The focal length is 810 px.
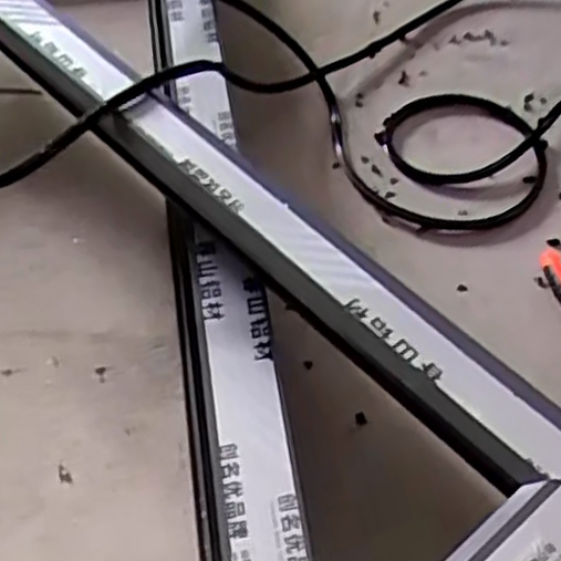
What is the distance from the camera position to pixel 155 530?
0.543m

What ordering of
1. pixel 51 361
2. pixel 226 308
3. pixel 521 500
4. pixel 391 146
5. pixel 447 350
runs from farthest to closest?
1. pixel 391 146
2. pixel 51 361
3. pixel 226 308
4. pixel 447 350
5. pixel 521 500

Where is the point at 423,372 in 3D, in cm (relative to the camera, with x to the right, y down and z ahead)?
(7.5, 4.8, 42.0)

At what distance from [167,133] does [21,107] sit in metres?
0.359

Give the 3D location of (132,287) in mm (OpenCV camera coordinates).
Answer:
(-119, 6, 659)

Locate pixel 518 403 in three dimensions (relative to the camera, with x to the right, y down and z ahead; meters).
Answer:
(0.120, 0.062, 0.399)

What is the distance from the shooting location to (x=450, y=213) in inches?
27.40

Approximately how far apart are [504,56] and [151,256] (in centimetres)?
42.4

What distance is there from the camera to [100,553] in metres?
0.533

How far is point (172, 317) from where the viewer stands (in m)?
0.639

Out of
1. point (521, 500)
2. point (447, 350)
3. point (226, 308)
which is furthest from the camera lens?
point (226, 308)

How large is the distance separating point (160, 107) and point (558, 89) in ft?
1.409

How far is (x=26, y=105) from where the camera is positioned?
834 mm

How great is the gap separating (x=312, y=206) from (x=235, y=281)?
158 mm

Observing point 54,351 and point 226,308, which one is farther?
point 54,351

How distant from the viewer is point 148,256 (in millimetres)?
675

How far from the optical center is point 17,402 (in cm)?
61.2

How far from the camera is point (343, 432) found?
0.601 metres

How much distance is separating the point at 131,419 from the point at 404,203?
11.86 inches

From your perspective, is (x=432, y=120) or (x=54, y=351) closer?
(x=54, y=351)

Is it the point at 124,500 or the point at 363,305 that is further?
the point at 124,500

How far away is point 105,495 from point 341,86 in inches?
17.94

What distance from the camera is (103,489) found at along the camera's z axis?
0.565 meters
